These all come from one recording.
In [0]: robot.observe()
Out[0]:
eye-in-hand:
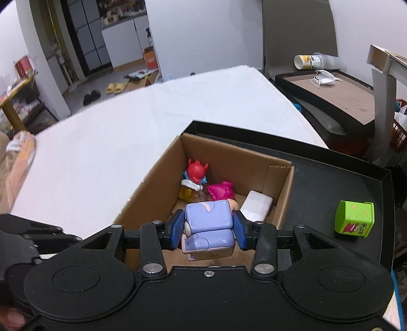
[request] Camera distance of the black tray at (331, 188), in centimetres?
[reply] 26.7
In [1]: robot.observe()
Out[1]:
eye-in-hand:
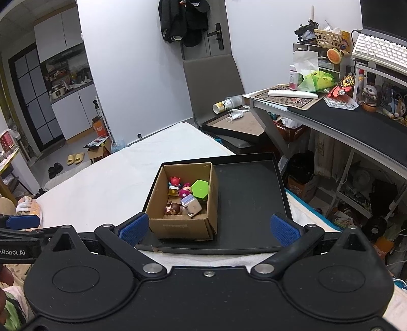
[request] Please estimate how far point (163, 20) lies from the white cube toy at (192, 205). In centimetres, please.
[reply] 149.5
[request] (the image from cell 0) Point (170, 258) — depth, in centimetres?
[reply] 22.2
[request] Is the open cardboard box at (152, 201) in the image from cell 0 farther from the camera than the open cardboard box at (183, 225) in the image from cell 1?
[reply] no
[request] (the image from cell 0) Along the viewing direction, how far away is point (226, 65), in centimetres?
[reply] 145.2
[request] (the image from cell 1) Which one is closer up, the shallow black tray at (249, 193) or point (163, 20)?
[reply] shallow black tray at (249, 193)
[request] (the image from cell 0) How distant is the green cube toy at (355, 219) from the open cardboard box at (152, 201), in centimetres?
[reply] 26.5
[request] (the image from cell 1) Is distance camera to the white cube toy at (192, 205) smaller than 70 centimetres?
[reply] yes
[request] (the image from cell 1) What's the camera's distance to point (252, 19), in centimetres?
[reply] 83.0
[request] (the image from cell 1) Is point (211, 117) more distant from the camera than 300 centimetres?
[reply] no
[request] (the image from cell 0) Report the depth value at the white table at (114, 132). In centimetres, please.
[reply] 45.9
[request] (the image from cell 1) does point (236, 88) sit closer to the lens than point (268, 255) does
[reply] no
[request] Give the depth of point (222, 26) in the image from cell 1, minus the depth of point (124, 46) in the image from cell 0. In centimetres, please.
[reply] -94.7
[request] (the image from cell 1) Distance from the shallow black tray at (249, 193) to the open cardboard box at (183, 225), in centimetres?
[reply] 23.6
